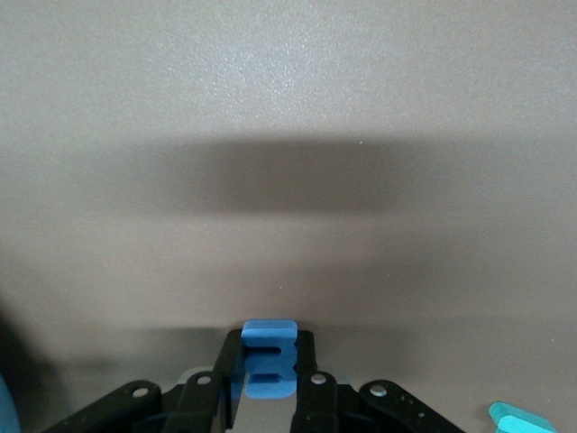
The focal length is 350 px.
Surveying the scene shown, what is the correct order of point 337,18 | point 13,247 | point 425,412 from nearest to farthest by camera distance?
1. point 425,412
2. point 337,18
3. point 13,247

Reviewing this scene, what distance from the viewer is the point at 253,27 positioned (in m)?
0.122

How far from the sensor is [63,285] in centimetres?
15.0

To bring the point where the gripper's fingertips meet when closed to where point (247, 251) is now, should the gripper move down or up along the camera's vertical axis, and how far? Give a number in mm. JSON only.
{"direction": "up", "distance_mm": 50}

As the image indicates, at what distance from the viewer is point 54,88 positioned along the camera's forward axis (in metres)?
0.128

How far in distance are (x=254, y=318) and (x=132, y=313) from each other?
54mm

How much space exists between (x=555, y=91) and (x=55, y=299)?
217 millimetres

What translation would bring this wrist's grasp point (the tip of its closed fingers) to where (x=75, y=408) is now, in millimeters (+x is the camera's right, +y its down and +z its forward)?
(-94, 28, 3)

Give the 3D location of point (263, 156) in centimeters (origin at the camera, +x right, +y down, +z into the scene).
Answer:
(-1.1, -2.4, 13.4)

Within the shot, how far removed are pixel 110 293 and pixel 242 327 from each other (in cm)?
5.9

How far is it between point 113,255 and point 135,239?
0.013 m

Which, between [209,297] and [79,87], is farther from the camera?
[209,297]

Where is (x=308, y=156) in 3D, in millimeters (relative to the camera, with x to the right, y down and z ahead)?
(7, -24, 134)

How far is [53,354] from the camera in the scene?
15.9 centimetres

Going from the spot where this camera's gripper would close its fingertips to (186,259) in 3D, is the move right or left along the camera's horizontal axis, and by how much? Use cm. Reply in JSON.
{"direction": "left", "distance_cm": 3.4}

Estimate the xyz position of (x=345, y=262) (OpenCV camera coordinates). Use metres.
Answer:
(0.023, 0.017, 0.145)

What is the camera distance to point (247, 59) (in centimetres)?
12.5

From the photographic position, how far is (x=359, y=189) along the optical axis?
0.450 ft

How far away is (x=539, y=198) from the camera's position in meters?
0.137

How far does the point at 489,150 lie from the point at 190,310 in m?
0.138

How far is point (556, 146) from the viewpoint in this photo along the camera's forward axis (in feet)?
0.430

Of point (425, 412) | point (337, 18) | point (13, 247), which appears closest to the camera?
point (425, 412)

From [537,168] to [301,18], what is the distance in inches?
4.14

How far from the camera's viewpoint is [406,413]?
9.8 centimetres

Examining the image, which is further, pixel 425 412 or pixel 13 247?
pixel 13 247

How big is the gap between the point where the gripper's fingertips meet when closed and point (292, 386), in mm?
19

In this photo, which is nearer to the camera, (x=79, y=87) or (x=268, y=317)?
(x=79, y=87)
